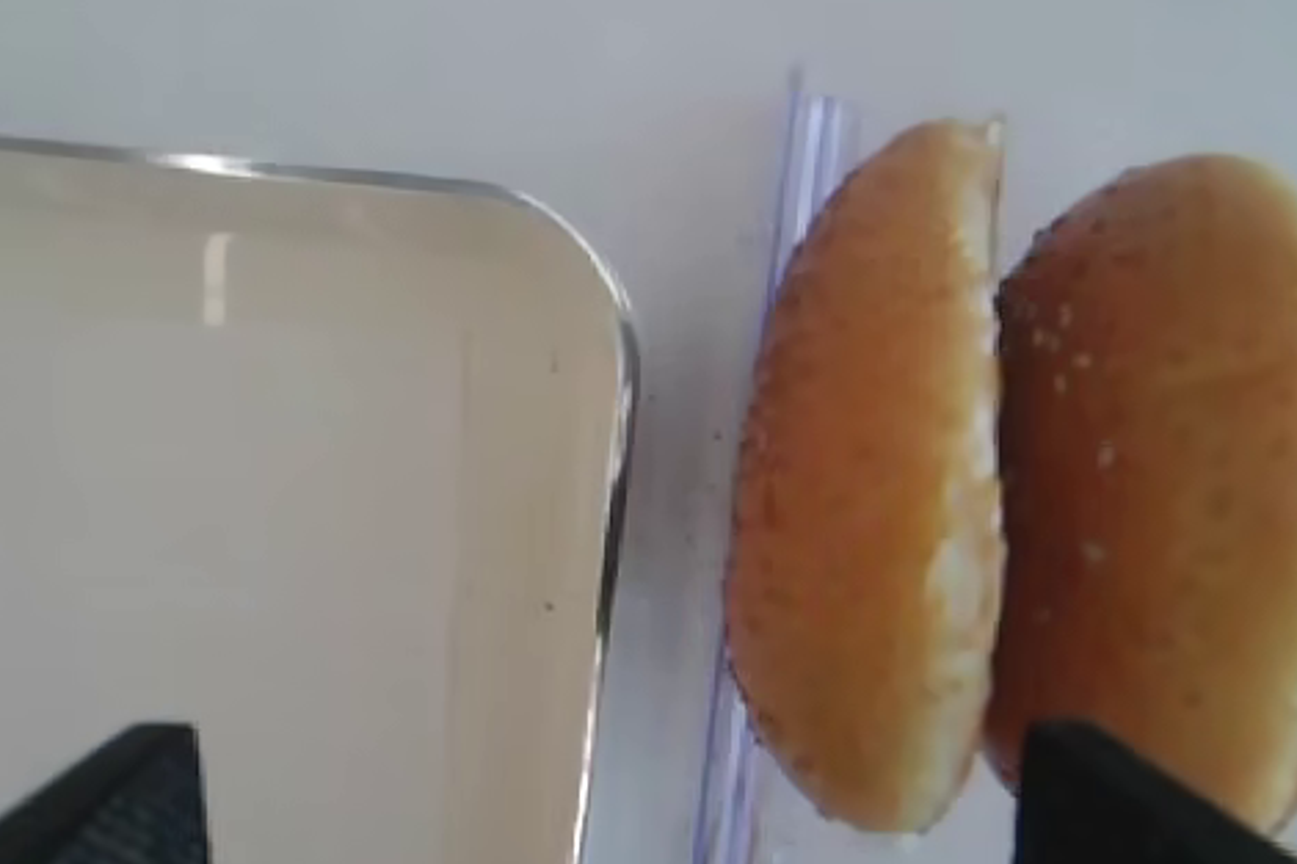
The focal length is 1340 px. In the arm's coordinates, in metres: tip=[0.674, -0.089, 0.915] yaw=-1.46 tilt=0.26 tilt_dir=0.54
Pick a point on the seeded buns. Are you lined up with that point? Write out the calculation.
Seeded buns: at (1019, 481)
Going straight down, the gripper lands at: (680, 579)
Gap right in the image ≈ 0.045 m
Gap up in the image ≈ 0.026 m
Image right, in the arm's axes = (cos(yaw), sin(yaw)) = (cos(-1.46), sin(-1.46)) = (0.111, -0.994)
Image up, in the arm's axes = (-sin(yaw), cos(yaw)) = (0.994, 0.111)
Move = gap right × image right + gap up × image up = 0.045 × (0.111, -0.994) + 0.026 × (0.994, 0.111) = (0.031, -0.042) m
New position = tip + move = (0.674, -0.089) + (0.031, -0.042) = (0.705, -0.131) m
Length of the move = √(0.031² + (-0.042)²) = 0.052 m
Lined up (within 0.02 m)? 0.052 ≥ 0.02, so no
